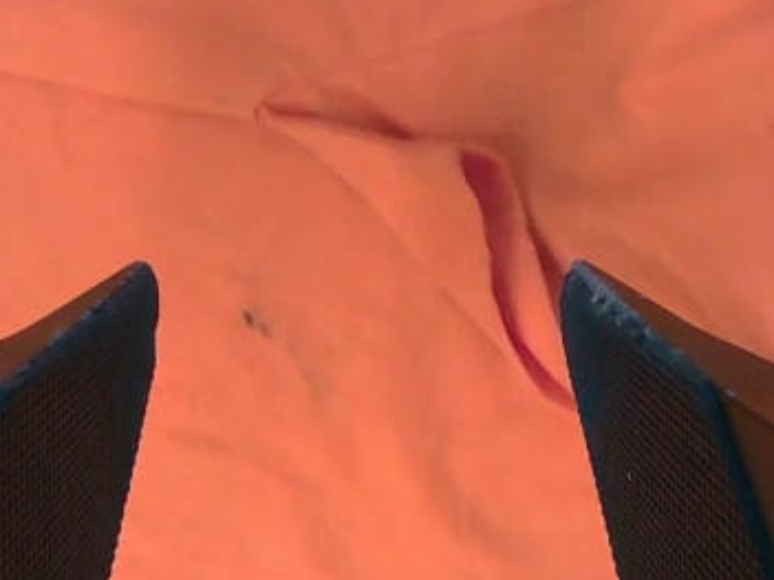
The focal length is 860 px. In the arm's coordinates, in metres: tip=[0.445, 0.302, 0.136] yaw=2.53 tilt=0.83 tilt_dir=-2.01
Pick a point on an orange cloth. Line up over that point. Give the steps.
Orange cloth: at (349, 49)
Where the gripper would land: (431, 228)
Gap right in the picture ≈ -0.024 m
Gap up in the picture ≈ 0.053 m
Picture right, in the arm's axes = (cos(yaw), sin(yaw)) = (cos(2.53), sin(2.53)) = (-0.819, 0.574)
Picture up, in the arm's axes = (-sin(yaw), cos(yaw)) = (-0.574, -0.819)
Move = gap right · picture right + gap up · picture up = -0.024 · (-0.819, 0.574) + 0.053 · (-0.574, -0.819) = (-0.011, -0.057) m
Goal = tip + move = (0.445, 0.302) + (-0.011, -0.057) = (0.434, 0.245) m
Distance to move = √((-0.011)² + (-0.057)²) = 0.058 m
Lined up before moving (within 0.02 m)? 0.058 ≥ 0.02, so no
